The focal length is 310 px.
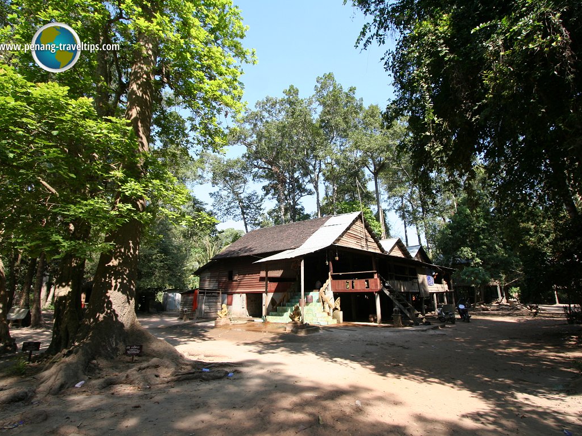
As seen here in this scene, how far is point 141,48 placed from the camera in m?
8.40

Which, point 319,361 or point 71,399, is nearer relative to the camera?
point 71,399

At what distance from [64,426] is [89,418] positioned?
36 centimetres

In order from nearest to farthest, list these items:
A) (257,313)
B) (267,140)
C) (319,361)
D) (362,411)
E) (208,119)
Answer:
(362,411)
(319,361)
(208,119)
(257,313)
(267,140)

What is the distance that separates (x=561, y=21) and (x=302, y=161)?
33.8 meters

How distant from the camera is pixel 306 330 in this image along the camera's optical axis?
13.9 metres

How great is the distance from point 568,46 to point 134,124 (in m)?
10.1

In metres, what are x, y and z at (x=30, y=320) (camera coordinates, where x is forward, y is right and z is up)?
(18.42, -14.84, -5.86)

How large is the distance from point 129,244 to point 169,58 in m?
5.30

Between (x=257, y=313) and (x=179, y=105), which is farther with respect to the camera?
(x=257, y=313)

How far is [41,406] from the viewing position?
5127 millimetres

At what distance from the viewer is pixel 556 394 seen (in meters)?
5.62

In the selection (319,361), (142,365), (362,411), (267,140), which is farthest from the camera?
(267,140)

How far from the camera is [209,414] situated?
4597mm

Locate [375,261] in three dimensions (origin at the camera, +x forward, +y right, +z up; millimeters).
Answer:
(18930, 5254, -2709)

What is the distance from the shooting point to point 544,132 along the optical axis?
7.08 m

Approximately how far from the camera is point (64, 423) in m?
4.35

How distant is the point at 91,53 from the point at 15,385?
8380mm

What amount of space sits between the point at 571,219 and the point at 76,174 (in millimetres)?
16387

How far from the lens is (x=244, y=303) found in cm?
2279

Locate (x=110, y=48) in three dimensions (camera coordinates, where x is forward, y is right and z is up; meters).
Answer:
(9.29, -5.23, 4.95)

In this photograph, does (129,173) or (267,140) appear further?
(267,140)

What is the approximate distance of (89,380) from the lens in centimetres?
634
